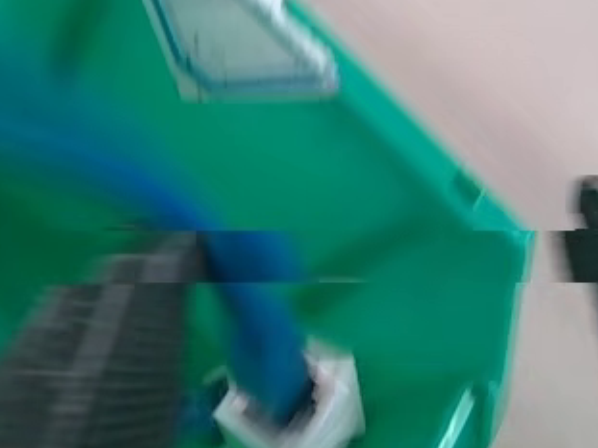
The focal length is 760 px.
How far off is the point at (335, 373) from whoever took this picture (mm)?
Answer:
166 millimeters
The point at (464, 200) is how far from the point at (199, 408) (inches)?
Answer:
3.0 inches
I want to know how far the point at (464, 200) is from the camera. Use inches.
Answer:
6.1 inches
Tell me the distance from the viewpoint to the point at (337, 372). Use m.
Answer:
0.167 meters
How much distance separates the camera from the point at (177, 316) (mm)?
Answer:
89 millimeters
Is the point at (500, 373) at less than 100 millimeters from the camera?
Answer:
Nope
